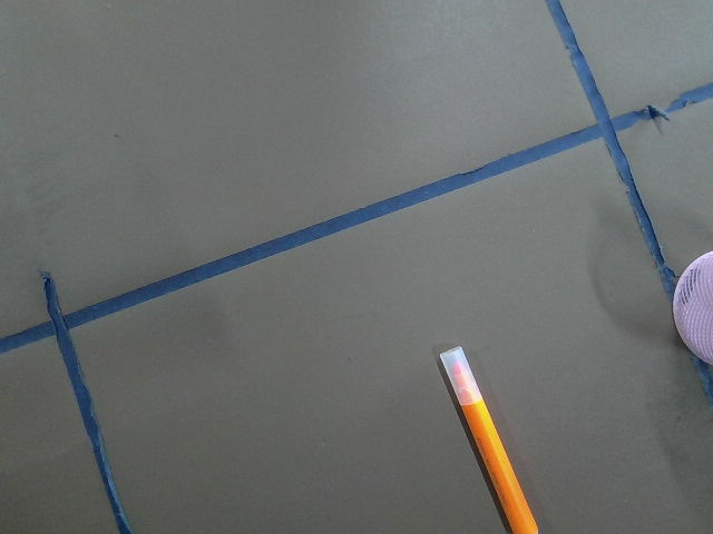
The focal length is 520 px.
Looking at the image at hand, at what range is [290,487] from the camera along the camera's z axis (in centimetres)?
34.5

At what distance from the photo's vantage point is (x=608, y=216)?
360mm

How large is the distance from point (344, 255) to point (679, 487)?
0.275 metres

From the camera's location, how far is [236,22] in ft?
1.207

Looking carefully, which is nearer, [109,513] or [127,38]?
[109,513]

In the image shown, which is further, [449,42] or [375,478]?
[449,42]

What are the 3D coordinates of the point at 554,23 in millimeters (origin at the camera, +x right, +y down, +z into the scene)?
(142, -177, 370)

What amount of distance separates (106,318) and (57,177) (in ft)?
0.344

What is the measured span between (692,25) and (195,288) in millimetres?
402

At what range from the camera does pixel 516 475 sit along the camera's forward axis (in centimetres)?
34.6

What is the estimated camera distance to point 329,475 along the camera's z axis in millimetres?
346

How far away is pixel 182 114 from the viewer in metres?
0.363

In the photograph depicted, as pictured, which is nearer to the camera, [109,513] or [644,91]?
[109,513]

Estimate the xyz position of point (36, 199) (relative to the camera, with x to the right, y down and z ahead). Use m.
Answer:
(-0.222, -0.048, 0.358)

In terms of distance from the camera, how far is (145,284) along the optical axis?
0.354 metres

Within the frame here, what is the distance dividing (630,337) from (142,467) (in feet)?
1.122

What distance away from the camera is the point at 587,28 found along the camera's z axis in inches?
14.58

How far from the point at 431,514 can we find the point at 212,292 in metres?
0.210

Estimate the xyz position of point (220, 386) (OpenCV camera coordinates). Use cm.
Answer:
(-9.2, 7.9, 35.0)

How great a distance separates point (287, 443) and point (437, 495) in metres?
0.106

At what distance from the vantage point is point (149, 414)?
1.141ft
